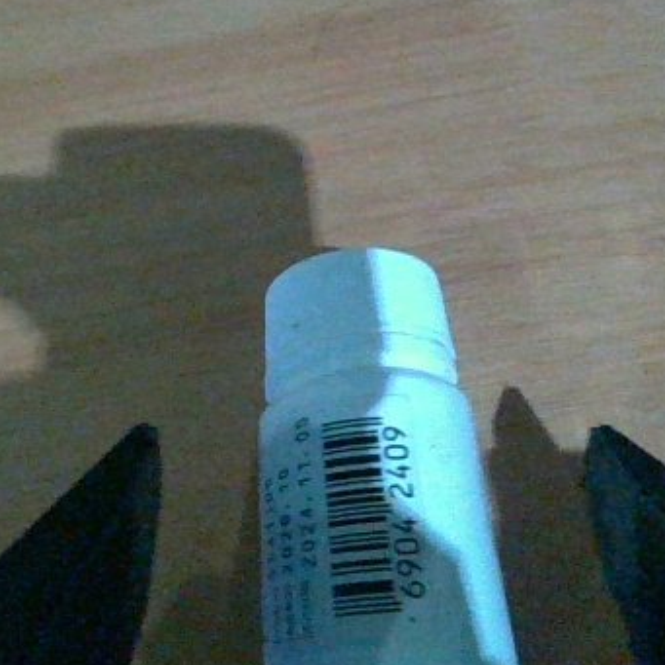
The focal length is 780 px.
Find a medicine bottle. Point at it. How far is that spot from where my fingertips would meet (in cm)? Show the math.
Where the fingertips would meet: at (365, 454), depth ≈ 10.0 cm
Medicine bottle: at (383, 486), depth ≈ 9.3 cm
Ahead = object depth - fingertip depth = 9.3 - 10.0 = -0.7 cm
Right of the fingertips ≈ 0.1 cm
Down from the fingertips ≈ 0.2 cm
Straight-line distance = sqrt(ahead^2 + right^2 + down^2) = sqrt((-0.7)^2 + 0.1^2 + 0.2^2) = 0.7 cm
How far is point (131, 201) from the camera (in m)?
0.153
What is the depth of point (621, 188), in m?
0.148
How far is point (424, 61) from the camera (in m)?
0.168
